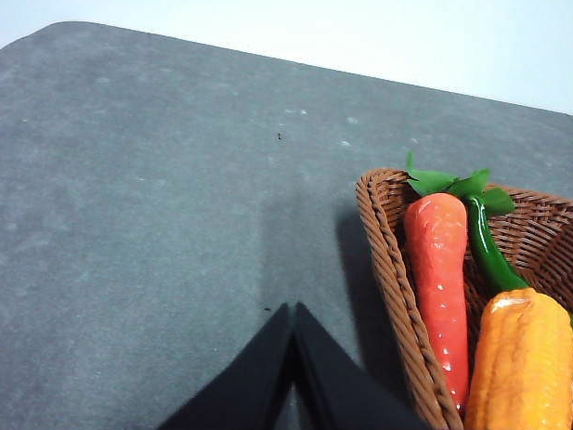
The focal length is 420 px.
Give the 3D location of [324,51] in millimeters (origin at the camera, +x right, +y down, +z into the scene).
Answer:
(63, -271, 698)

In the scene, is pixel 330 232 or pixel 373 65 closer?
pixel 330 232

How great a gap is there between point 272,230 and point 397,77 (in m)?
0.50

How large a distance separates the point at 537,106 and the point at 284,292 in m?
0.69

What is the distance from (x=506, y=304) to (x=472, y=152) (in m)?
0.34

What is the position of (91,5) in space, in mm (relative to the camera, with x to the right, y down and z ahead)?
(-300, -324, 659)

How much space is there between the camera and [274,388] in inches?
3.25

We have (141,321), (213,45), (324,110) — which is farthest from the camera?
(213,45)

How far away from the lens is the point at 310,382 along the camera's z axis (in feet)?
0.28

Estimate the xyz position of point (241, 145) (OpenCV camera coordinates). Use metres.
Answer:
(-0.047, -0.073, 0.443)

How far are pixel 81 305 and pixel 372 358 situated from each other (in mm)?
176

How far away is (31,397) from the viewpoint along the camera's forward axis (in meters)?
0.20

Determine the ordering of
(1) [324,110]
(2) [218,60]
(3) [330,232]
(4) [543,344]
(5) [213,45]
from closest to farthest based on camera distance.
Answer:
(4) [543,344] → (3) [330,232] → (1) [324,110] → (2) [218,60] → (5) [213,45]

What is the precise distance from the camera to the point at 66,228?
29.9cm

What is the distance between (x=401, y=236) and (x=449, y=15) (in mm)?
514

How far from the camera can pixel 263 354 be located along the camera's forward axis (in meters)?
0.09

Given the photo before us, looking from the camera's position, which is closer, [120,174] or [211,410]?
[211,410]

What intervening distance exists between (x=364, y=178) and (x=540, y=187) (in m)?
0.32

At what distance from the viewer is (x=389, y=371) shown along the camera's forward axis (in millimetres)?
251

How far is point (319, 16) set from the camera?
66.5 centimetres

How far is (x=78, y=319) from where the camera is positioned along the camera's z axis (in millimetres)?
243

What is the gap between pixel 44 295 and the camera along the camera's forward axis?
25.2cm

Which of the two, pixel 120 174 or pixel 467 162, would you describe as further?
pixel 467 162
